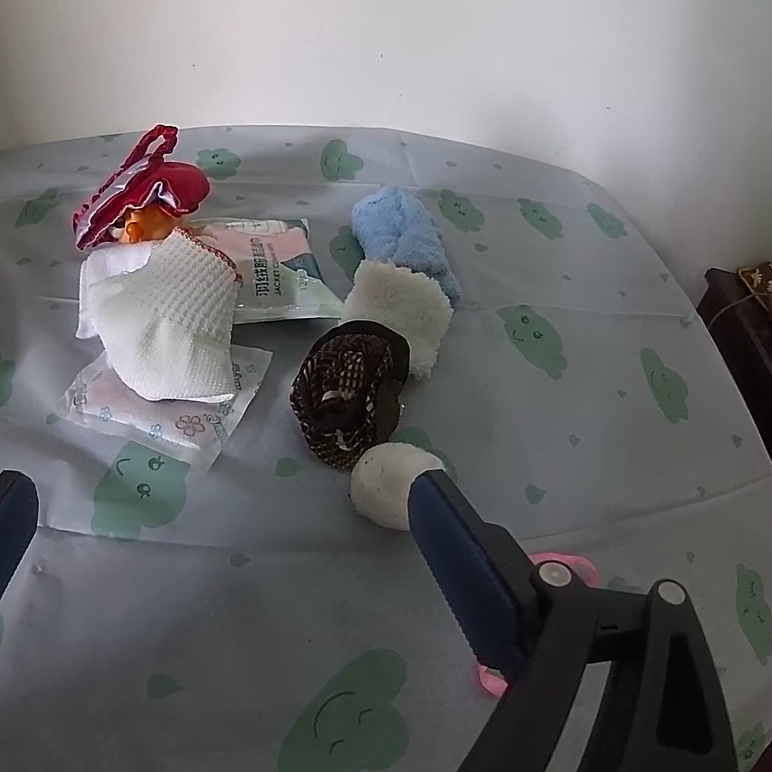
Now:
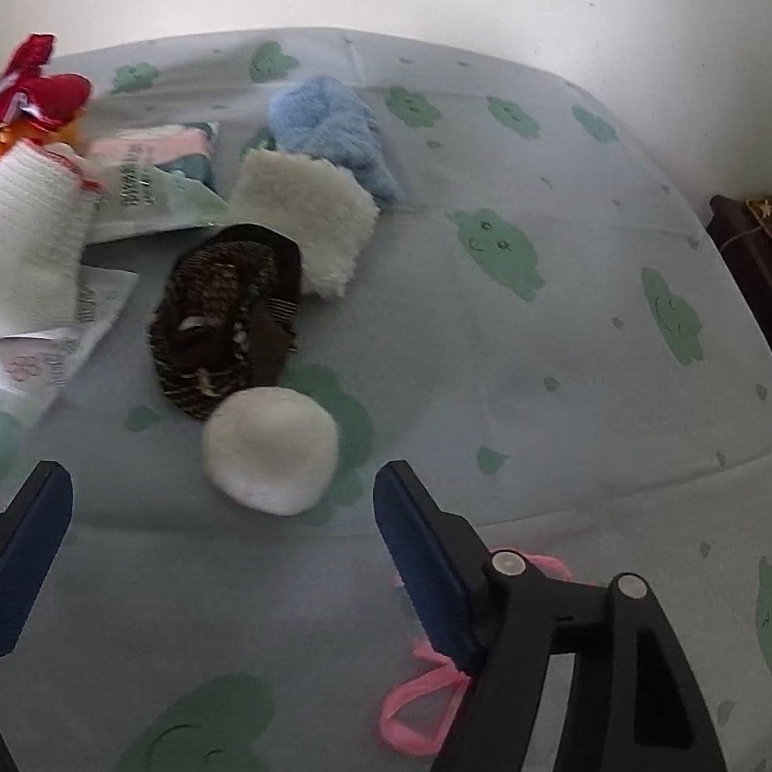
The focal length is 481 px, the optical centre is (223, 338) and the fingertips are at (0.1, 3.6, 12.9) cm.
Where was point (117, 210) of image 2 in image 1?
[251, 298]
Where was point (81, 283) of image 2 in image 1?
[231, 358]
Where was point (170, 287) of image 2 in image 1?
[307, 366]
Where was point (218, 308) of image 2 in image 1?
[350, 385]
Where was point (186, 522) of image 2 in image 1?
[331, 544]
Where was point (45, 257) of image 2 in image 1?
[212, 337]
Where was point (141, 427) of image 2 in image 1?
[288, 474]
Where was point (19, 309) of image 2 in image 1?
[196, 378]
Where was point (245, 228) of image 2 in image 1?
[365, 324]
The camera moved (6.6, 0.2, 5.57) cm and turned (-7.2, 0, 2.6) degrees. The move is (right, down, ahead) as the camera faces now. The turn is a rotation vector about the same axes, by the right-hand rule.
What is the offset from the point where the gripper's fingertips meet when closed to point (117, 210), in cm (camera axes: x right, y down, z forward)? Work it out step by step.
Same point in image 1: (251, 298)
Lens distortion: small
Corrected for the turn = (251, 298) rotated by (7.2, 0, -2.6) degrees = (248, 235)
Disparity in x = 248 − 117 = 131 px
Pixels from centre = 248 − 223 = 25 px
Depth = (focal length × move right − pixels from centre × move ahead) / disparity = (481 × 6.6 − 25 × 5.57) / 131 = (3174.6 − 139.25) / 131 = 3035.35 / 131 = 23.2 cm
Right of the camera ≈ -5.3 cm
Down from the camera ≈ -6.4 cm
Offset = (right, down, depth) − fingertips = (-5.3, -6.4, 23.2) − (0.1, 3.6, 12.9) = (-5.4, -10.0, 10.3) cm
Would the fingertips close on that exact spot? no
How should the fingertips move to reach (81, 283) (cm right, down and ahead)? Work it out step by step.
Same point in image 1: (231, 358)
Lens distortion: small
Corrected for the turn = (231, 358) rotated by (7.2, 0, -2.6) degrees = (231, 297)
Disparity in x = 231 − 81 = 150 px
Pixels from centre = 231 − 223 = 8 px
Depth = (focal length × move right − pixels from centre × move ahead) / disparity = (481 × 6.6 − 8 × 5.57) / 150 = (3174.6 − 44.56) / 150 = 3130.04 / 150 = 20.9 cm
Right of the camera ≈ -6.4 cm
Down from the camera ≈ -2.5 cm
Offset = (right, down, depth) − fingertips = (-6.4, -2.5, 20.9) − (0.1, 3.6, 12.9) = (-6.5, -6.1, 8.0) cm
Would the fingertips close on that exact spot? no
